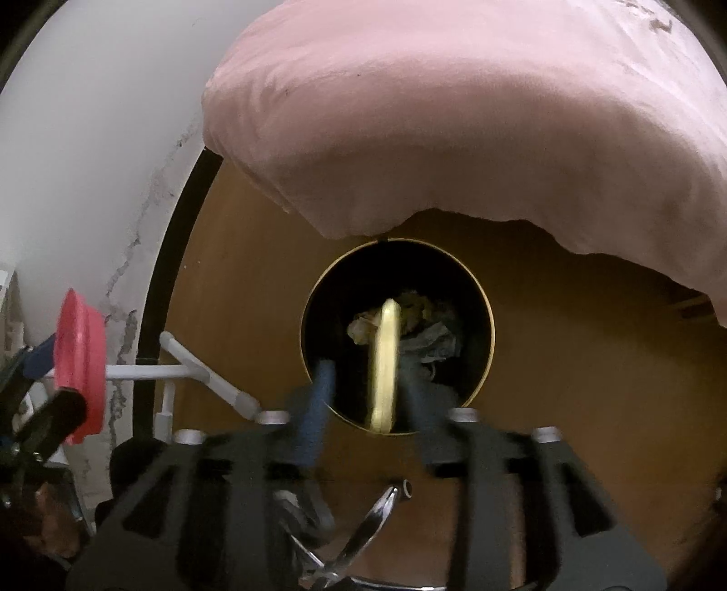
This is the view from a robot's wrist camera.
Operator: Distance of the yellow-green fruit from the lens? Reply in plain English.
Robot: This image doesn't seem to have a yellow-green fruit in it.
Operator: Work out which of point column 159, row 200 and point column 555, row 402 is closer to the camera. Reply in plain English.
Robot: Between point column 555, row 402 and point column 159, row 200, the nearer to the camera turns out to be point column 555, row 402.
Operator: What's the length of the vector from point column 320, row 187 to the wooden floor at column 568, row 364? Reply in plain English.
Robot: The distance of point column 320, row 187 from the wooden floor at column 568, row 364 is about 540 mm.
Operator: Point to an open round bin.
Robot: column 488, row 337
